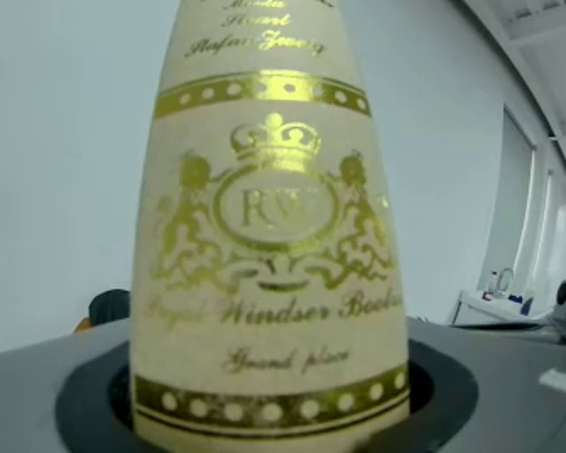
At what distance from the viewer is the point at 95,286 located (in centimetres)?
67.4

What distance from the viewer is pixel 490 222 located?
1.568 m

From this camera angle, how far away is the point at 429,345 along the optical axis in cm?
7.7

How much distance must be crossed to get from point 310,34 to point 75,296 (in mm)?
915

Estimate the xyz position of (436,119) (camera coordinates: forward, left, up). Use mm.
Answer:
(1167, -829, 545)

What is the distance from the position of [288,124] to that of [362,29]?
1.245 meters

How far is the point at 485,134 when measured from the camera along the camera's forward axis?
1425mm

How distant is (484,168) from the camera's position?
144.5cm

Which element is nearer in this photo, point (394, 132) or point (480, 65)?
point (394, 132)

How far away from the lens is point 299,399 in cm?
5.3

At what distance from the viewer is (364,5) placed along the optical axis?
35.13 inches

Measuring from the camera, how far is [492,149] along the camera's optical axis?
148.8 cm

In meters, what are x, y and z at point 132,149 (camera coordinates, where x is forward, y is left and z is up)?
(0.660, 0.447, 0.217)

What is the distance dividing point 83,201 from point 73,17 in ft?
1.968

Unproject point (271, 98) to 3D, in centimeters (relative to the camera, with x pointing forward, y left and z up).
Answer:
(6.2, 0.3, 3.4)

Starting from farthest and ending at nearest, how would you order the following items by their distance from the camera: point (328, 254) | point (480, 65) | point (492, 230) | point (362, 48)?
point (492, 230) → point (480, 65) → point (362, 48) → point (328, 254)

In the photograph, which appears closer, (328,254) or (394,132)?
(328,254)

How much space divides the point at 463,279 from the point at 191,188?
6.233 ft

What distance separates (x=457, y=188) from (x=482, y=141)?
1.589 ft

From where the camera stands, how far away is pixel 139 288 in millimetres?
63

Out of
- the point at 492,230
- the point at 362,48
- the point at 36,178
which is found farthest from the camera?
the point at 492,230

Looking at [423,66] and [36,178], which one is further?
[423,66]

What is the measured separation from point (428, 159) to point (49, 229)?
5.170 feet
